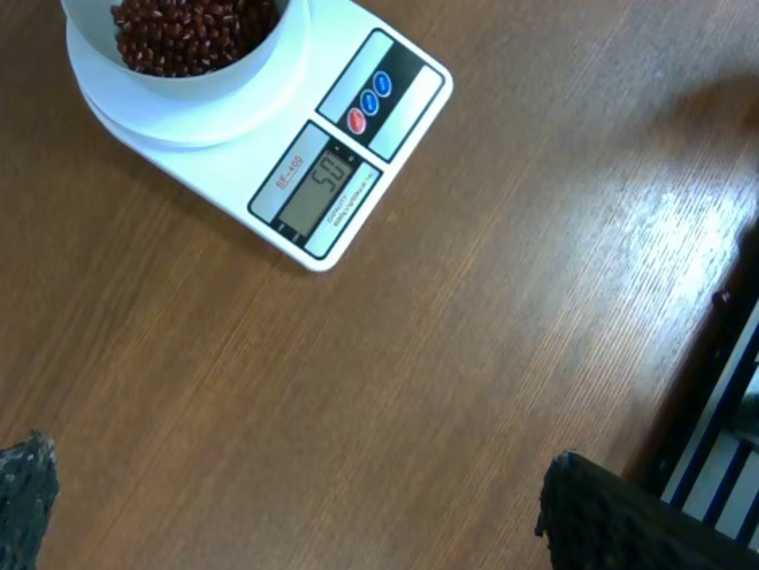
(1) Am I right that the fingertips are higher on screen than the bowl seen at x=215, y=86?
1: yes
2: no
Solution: 2
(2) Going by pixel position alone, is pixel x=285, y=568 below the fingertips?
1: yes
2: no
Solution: 1
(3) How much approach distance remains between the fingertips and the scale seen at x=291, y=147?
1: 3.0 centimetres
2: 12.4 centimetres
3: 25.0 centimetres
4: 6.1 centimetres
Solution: 3
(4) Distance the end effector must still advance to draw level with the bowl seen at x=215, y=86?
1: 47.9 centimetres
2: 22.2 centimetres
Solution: 2
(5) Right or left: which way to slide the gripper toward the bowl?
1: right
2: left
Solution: 2
